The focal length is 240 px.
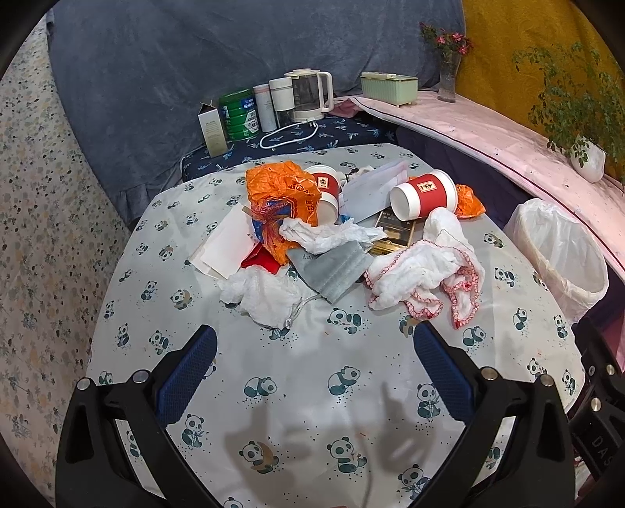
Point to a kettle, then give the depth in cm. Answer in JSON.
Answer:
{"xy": [311, 96], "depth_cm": 77.5}

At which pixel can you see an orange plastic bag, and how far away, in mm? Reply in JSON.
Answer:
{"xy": [281, 199], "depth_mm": 264}

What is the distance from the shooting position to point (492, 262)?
265 millimetres

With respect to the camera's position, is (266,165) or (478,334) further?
(266,165)

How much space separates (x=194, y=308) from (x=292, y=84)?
817 mm

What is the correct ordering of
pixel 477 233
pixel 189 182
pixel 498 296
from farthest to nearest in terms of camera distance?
pixel 189 182 → pixel 477 233 → pixel 498 296

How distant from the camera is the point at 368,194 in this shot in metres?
0.318

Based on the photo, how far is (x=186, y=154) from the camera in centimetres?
76.5

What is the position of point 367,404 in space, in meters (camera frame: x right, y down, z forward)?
(0.048, 0.134, 0.180)

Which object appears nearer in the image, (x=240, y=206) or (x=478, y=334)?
(x=478, y=334)

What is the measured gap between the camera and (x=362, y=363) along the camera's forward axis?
8.22 inches

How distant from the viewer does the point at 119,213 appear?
63.1 cm

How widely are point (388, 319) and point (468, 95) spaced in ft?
4.369

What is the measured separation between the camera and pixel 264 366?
0.216 m

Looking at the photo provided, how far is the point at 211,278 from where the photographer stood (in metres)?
0.304

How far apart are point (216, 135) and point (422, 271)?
2.367ft

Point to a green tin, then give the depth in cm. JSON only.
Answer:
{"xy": [238, 110], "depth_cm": 71.6}

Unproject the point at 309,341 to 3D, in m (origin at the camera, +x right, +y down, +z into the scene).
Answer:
(-0.004, 0.089, 0.231)

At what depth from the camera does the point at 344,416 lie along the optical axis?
0.175 metres

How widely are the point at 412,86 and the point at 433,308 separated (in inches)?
33.30

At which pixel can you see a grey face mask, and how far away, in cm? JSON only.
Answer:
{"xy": [332, 268], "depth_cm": 27.0}

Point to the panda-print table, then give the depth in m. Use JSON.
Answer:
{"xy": [297, 383], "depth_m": 0.201}
